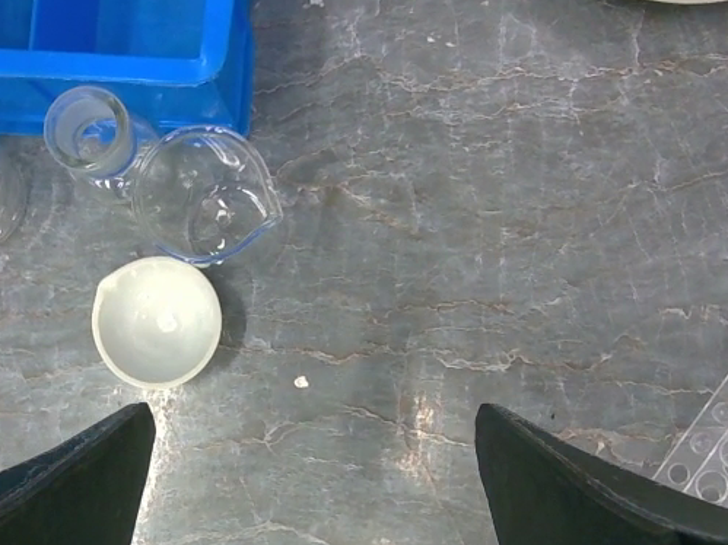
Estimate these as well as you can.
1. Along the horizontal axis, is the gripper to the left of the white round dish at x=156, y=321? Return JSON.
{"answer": false}
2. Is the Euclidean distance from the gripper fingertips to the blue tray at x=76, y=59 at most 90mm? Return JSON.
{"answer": false}
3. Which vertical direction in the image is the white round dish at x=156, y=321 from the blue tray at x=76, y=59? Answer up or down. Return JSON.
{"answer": "down"}
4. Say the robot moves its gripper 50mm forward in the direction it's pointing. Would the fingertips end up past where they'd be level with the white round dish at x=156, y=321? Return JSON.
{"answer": false}
